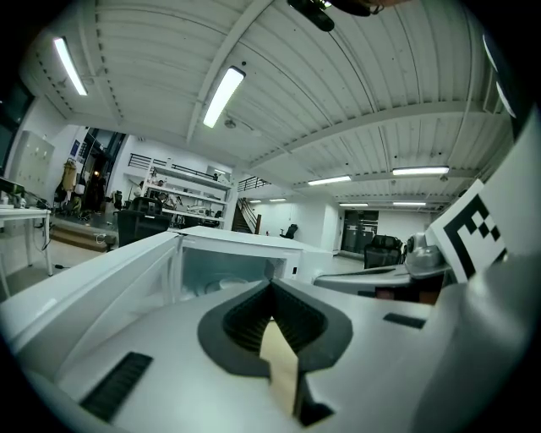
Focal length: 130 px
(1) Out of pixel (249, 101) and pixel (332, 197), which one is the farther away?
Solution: That's pixel (332, 197).
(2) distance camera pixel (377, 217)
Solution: 4.5 m, roughly.
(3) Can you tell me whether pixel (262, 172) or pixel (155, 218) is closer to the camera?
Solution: Pixel (155, 218), I think.
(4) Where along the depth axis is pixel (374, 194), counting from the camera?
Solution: Looks like 4.3 m.
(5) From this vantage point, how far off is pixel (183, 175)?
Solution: 2.4 m or so.
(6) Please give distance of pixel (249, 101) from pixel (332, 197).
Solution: Looks like 4.6 m.
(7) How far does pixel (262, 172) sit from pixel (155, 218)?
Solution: Around 3.6 m, point to point.
